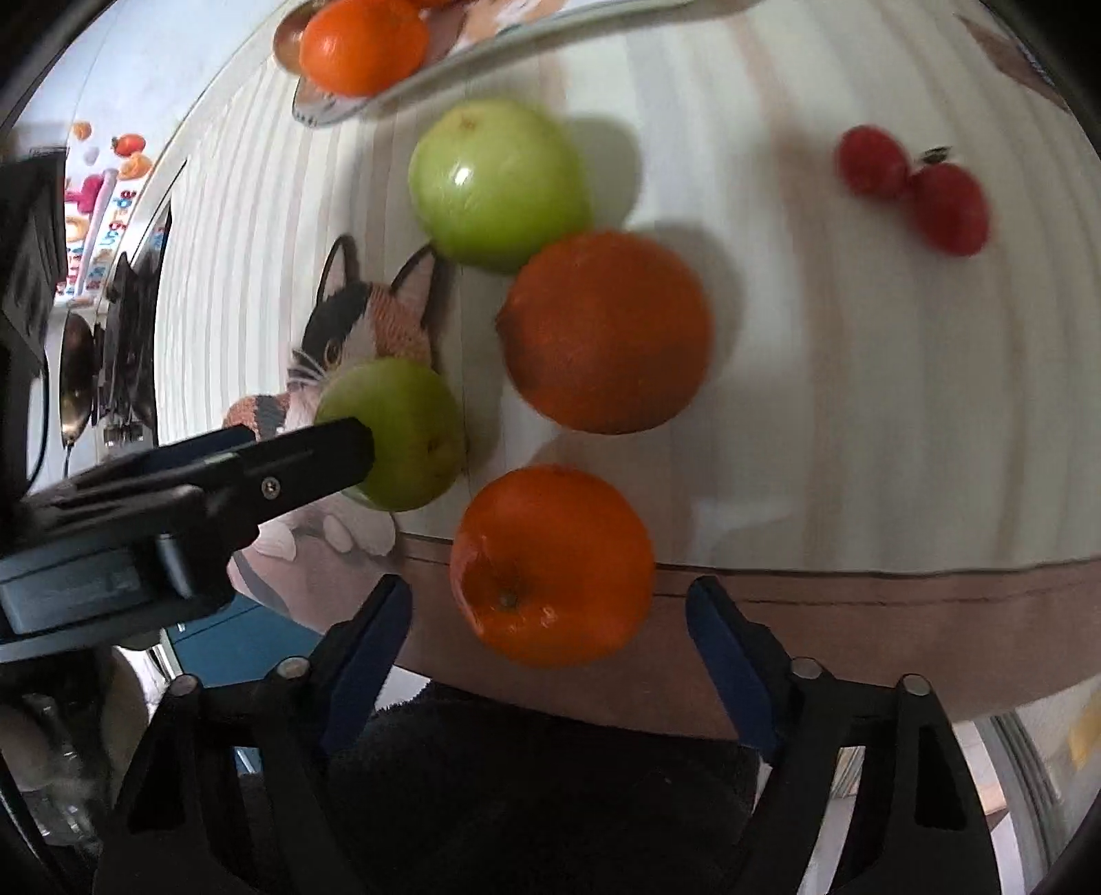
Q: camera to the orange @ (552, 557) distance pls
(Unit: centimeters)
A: I'd say 10.9 cm.
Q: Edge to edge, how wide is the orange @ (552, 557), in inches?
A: Something like 2.4 in.
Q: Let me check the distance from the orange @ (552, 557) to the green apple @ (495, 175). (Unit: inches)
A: Around 3.9 in, point to point.
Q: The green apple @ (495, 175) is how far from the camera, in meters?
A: Somewhere near 0.089 m.
